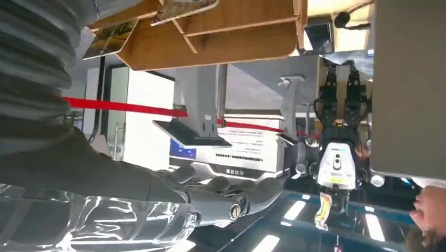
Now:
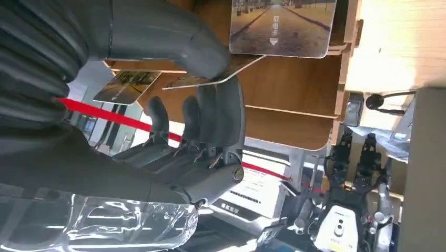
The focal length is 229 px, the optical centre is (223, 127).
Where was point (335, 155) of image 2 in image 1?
[323, 96]
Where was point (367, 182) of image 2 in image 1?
[356, 115]
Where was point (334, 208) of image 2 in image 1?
[329, 145]
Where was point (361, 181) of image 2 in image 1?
[350, 115]
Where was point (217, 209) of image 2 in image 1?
[223, 175]
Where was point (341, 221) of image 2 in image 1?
[337, 156]
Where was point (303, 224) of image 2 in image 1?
[304, 167]
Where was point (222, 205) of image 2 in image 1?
[227, 171]
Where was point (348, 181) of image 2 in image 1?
[339, 119]
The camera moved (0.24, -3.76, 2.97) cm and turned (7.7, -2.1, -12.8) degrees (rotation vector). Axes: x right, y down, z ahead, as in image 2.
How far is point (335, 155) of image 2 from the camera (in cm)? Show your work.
Same point in image 1: (323, 96)
Lens distortion: small
Without the rotation = (323, 96) rotated by (-7.7, 2.1, 12.8) degrees = (334, 151)
Parallax in y = 151 - 155 = -4 px, too small to triangulate
Depth ~ 190.7 cm
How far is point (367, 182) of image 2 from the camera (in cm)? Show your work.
Same point in image 1: (356, 115)
Lens distortion: small
Without the rotation = (356, 115) rotated by (-7.7, 2.1, 12.8) degrees = (365, 177)
Parallax in y = 177 - 182 = -5 px, too small to triangulate
Depth ~ 175.3 cm
